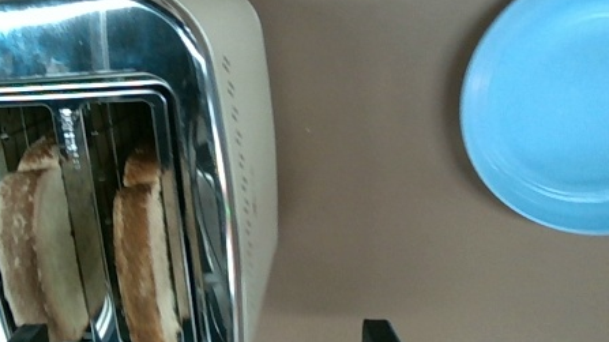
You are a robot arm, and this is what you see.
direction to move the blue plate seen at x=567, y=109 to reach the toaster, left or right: left
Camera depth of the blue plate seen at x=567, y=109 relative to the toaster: farther.
